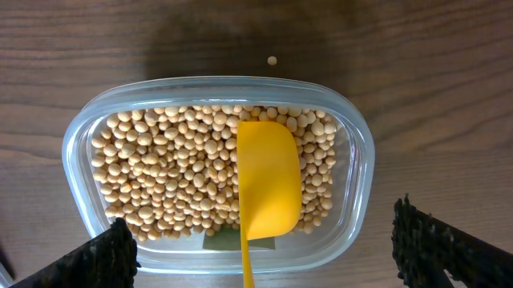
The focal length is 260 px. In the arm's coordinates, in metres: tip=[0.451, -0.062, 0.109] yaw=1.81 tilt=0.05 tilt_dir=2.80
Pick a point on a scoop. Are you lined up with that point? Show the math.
Scoop: pixel (268, 159)
Spot straight below the gripper: (252, 188)
Gap right in the image ≈ 0.008 m
Gap up in the image ≈ 0.010 m
Image right, in the arm's axes = (cos(yaw), sin(yaw)) = (cos(1.81), sin(1.81)) = (-0.237, 0.972)
Image up, in the arm's axes = (-sin(yaw), cos(yaw)) = (-0.972, -0.237)
Move = gap right × image right + gap up × image up = 0.008 × (-0.237, 0.972) + 0.010 × (-0.972, -0.237) = (-0.012, 0.005) m
Target = tip + move = (0.451, -0.062) + (-0.012, 0.005) = (0.439, -0.057) m
Length of the move = √((-0.012)² + 0.005²) = 0.013 m
Lined up (within 0.02 m)? 0.013 < 0.02, so yes
